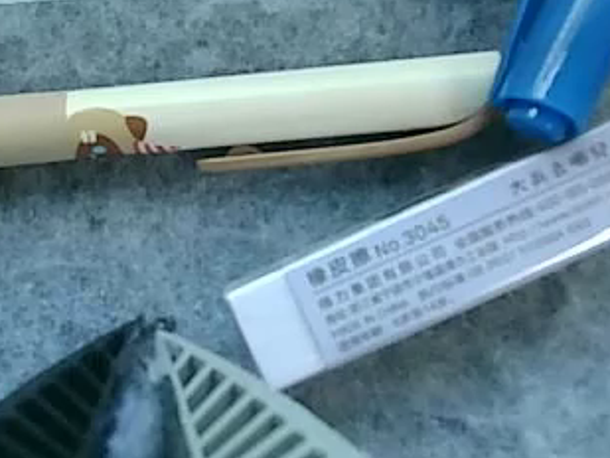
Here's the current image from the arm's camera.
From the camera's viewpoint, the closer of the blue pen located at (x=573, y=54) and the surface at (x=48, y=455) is the surface at (x=48, y=455).
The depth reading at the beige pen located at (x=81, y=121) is 0.129 metres.
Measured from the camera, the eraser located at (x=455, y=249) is 0.128 metres away.
